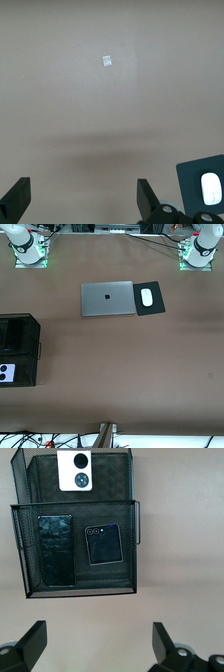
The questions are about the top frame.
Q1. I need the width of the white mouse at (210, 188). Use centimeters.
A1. about 6.0 cm

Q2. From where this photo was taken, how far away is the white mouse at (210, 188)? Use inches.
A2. about 22.9 in

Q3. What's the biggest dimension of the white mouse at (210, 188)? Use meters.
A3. about 0.106 m

